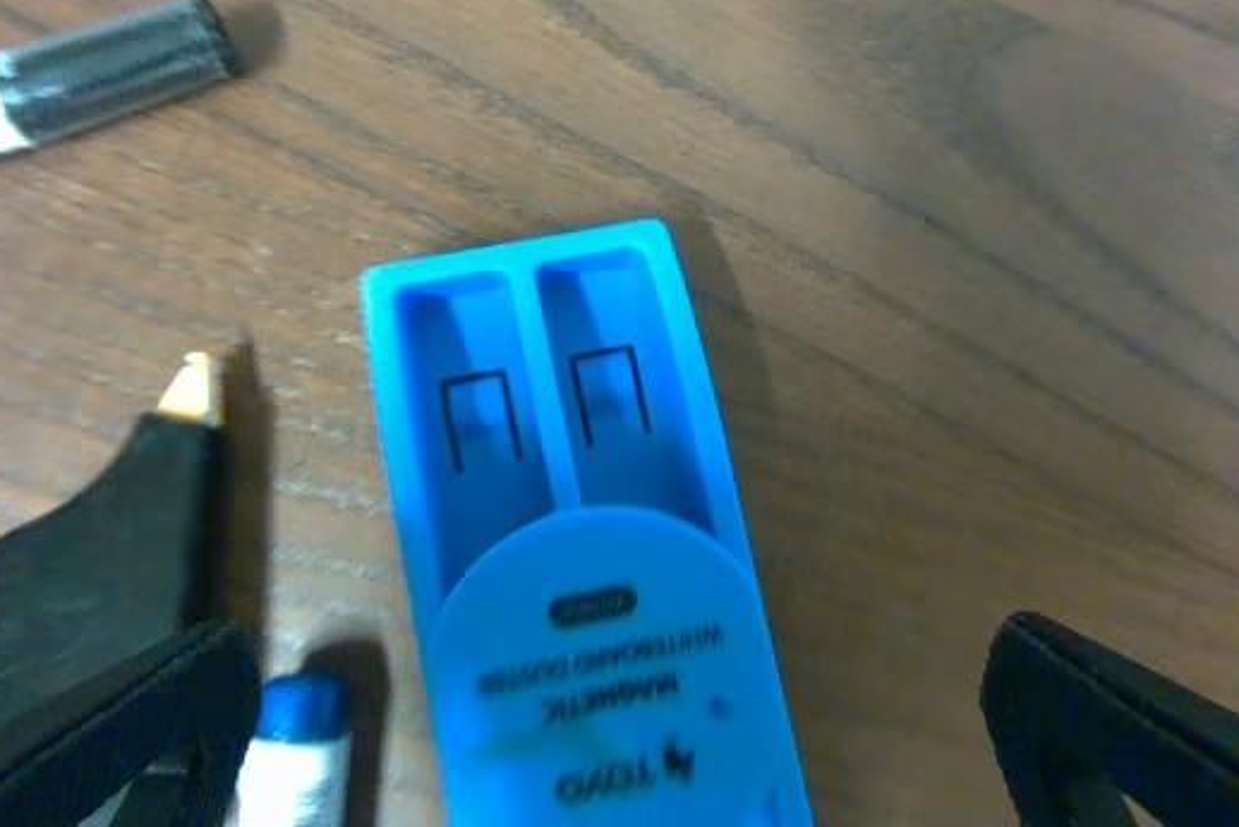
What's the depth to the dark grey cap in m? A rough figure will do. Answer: 0.13
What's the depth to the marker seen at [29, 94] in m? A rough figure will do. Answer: 0.13
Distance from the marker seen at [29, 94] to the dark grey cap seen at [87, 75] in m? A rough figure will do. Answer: 0.01
